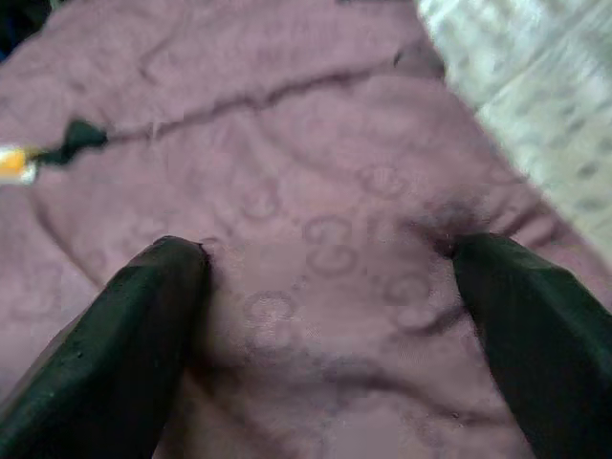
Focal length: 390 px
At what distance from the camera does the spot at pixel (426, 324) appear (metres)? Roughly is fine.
approximately 0.09 metres
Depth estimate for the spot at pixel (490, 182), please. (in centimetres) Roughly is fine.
approximately 10 centimetres
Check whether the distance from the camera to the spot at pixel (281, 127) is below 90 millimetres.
nope
